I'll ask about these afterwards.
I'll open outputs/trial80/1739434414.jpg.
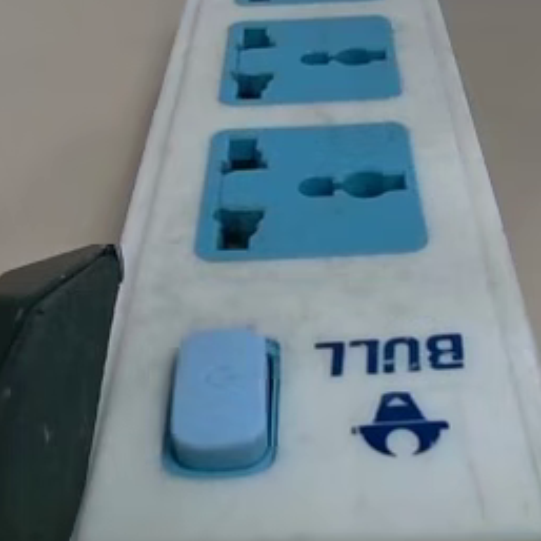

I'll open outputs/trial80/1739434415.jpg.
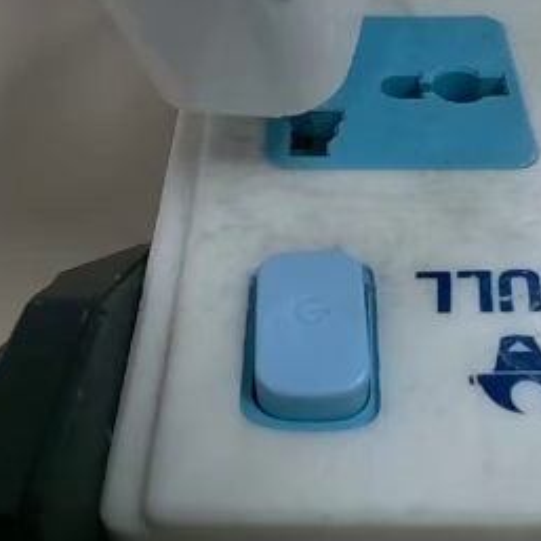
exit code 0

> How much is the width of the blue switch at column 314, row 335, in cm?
1.2
